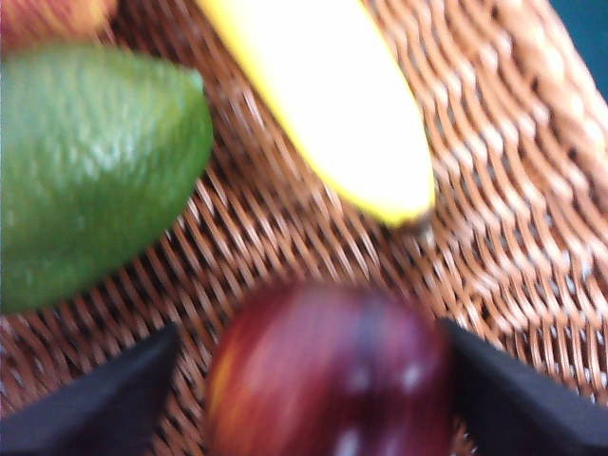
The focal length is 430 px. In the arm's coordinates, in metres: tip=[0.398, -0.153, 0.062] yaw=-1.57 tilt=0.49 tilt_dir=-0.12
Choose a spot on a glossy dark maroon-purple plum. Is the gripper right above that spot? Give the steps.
Glossy dark maroon-purple plum: at (327, 375)
Going straight down, the gripper lands at: (314, 332)
Gap right in the picture ≈ 0.001 m
Gap up in the picture ≈ -0.005 m
Picture right, in the arm's axes = (cos(yaw), sin(yaw)) = (cos(-1.57), sin(-1.57)) = (0.001, -1.000)
Picture up, in the arm's axes = (-sin(yaw), cos(yaw)) = (1.000, 0.001)
Move = gap right × picture right + gap up × picture up = 0.001 × (0.001, -1.000) + (-0.005) × (1.000, 0.001) = (-0.005, -0.001) m
Target = tip + move = (0.398, -0.153) + (-0.005, -0.001) = (0.393, -0.154) m
Length of the move = √((-0.005)² + (-0.001)²) = 0.005 m
Lined up (within 0.02 m)? 0.005 < 0.02, so yes
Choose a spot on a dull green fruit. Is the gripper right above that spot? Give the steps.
Dull green fruit: at (89, 171)
Going straight down, the gripper lands at: (314, 332)
Gap right in the picture ≈ -0.051 m
Gap up in the picture ≈ 0.039 m
Picture right, in the arm's axes = (cos(yaw), sin(yaw)) = (cos(-1.57), sin(-1.57)) = (0.001, -1.000)
Picture up, in the arm's axes = (-sin(yaw), cos(yaw)) = (1.000, 0.001)
Move = gap right × picture right + gap up × picture up = -0.051 × (0.001, -1.000) + 0.039 × (1.000, 0.001) = (0.039, 0.051) m
Target = tip + move = (0.398, -0.153) + (0.039, 0.051) = (0.437, -0.102) m
Length of the move = √(0.039² + 0.051²) = 0.064 m
Lined up (within 0.02 m)? 0.064 ≥ 0.02, so no
